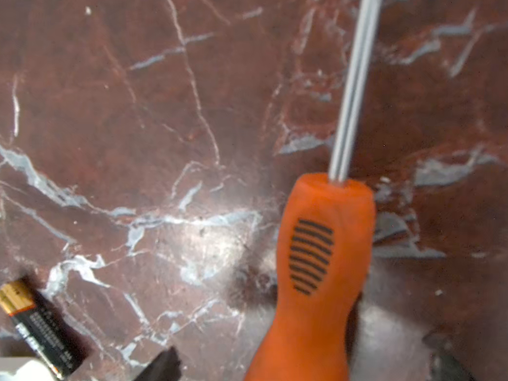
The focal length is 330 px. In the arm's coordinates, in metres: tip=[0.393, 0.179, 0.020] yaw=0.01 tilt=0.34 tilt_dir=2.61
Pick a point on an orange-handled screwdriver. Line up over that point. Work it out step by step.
Orange-handled screwdriver: at (319, 269)
Where the gripper would land: (296, 367)
Error right in the image ≈ 0.007 m
Error up in the image ≈ 0.036 m
Image right, in the arm's axes = (cos(yaw), sin(yaw)) = (cos(0.01), sin(0.01)) = (1.000, 0.010)
Image up, in the arm's axes = (-sin(yaw), cos(yaw)) = (-0.010, 1.000)
Move = error right * image right + error up * image up = 0.007 * (1.000, 0.010) + 0.036 * (-0.010, 1.000) = (0.007, 0.036) m
New position = tip + move = (0.393, 0.179) + (0.007, 0.036) = (0.400, 0.215) m
Distance to move = sqrt(0.007^2 + 0.036^2) = 0.037 m
Lined up before the move (within 0.02 m)? 0.037 >= 0.02, so no
